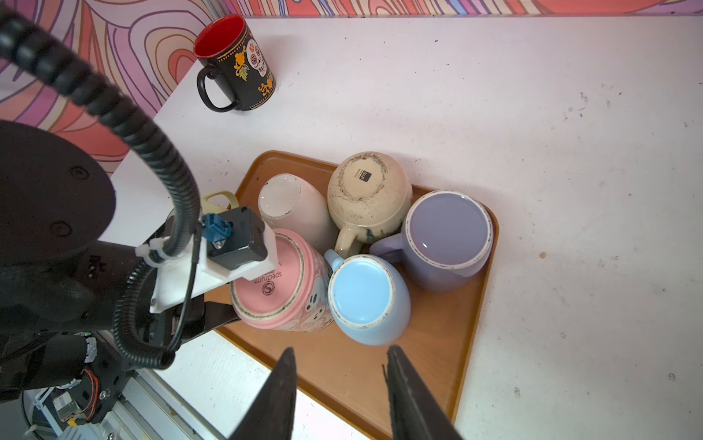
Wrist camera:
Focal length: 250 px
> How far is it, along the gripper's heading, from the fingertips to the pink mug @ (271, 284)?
roughly 11.1 cm
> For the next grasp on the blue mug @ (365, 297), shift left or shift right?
right
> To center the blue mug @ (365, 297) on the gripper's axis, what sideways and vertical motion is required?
2.1 cm right and 6.3 cm down
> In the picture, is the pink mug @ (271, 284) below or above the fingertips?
above
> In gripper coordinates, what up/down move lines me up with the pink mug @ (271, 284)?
6.0 cm down
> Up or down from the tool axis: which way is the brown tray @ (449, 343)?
down
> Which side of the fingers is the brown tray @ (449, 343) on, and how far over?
11.8 cm right
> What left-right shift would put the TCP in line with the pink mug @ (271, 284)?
6.3 cm left
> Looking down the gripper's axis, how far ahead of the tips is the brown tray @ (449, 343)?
roughly 12.3 cm
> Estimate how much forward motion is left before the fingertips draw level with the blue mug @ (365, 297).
roughly 10.0 cm
